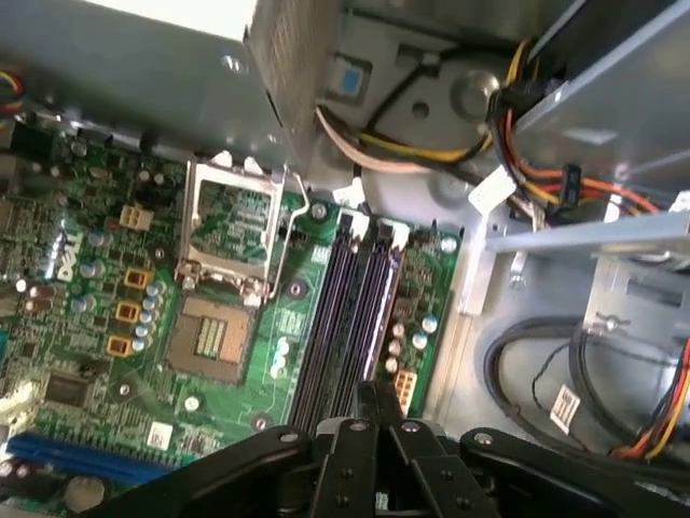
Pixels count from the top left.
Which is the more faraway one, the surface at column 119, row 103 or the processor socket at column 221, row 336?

The processor socket at column 221, row 336

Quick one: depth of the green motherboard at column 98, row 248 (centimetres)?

Approx. 22.6 cm

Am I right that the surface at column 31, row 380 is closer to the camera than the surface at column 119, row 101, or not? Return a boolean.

False

